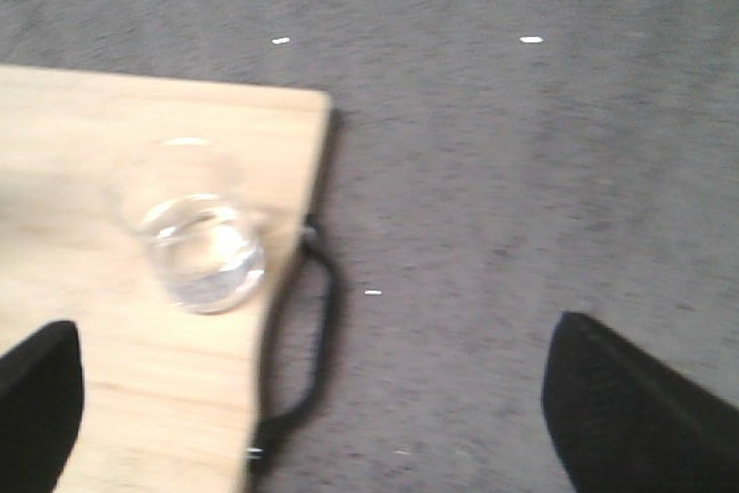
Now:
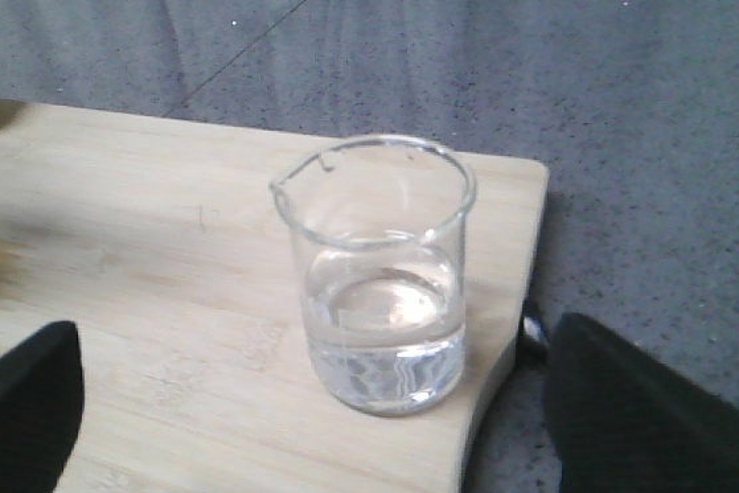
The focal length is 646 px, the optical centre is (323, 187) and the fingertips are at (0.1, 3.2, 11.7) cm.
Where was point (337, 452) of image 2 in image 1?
[184, 342]
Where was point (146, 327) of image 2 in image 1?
[39, 270]
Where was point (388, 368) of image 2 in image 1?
[210, 286]
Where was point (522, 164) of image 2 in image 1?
[307, 96]
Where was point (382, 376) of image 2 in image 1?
[207, 291]
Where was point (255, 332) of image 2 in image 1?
[119, 265]
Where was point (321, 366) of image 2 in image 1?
[168, 289]
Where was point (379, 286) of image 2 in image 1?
[195, 231]
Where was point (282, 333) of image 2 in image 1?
[138, 264]
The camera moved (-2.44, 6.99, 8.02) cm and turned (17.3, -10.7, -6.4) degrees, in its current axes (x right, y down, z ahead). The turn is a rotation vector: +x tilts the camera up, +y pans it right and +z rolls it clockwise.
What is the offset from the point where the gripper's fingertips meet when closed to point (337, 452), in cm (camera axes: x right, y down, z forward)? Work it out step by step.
Same point in image 1: (184, 342)
Lens distortion: small
Corrected for the turn = (184, 342) rotated by (-17.3, 10.7, 6.4) degrees = (268, 552)
Disparity in y = 552 − 452 = 100 px
Pixels from centre = 552 − 187 = 365 px
Depth = (focal length × move down − pixels from centre × move ahead) ÷ disparity = (646 × 6.99 − 365 × 8.02) ÷ 100 = (4515.54 − 2927.3) ÷ 100 = 1588.24 ÷ 100 = 15.9 cm
Right of the camera = (x − centre x) × depth ÷ focal length = (337 − 323) × 15.9 ÷ 646 = 0.3 cm
Down from the camera = (y − centre y) × depth ÷ focal length = (452 − 187) × 15.9 ÷ 646 = 6.5 cm
Offset = (right, down, depth) − fingertips = (0.3, 6.5, 15.9) − (0.1, 3.2, 11.7) = (0.2, 3.3, 4.2) cm
Would the fingertips close on that exact spot? no
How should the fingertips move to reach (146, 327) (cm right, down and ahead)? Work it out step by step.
Same point in image 1: (39, 270)
Lens distortion: small
Corrected for the turn = (39, 270) rotated by (-17.3, 10.7, 6.4) degrees = (139, 443)
Disparity in y = 443 − 327 = 116 px
Pixels from centre = 443 − 187 = 256 px
Depth = (focal length × move down − pixels from centre × move ahead) ÷ disparity = (646 × 6.99 − 256 × 8.02) ÷ 116 = (4515.54 − 2053.12) ÷ 116 = 2462.42 ÷ 116 = 21.2 cm
Right of the camera = (x − centre x) × depth ÷ focal length = (146 − 323) × 21.2 ÷ 646 = -5.8 cm
Down from the camera = (y − centre y) × depth ÷ focal length = (327 − 187) × 21.2 ÷ 646 = 4.6 cm
Offset = (right, down, depth) − fingertips = (-5.8, 4.6, 21.2) − (0.1, 3.2, 11.7) = (-5.9, 1.4, 9.5) cm
Would the fingertips close on that exact spot? no
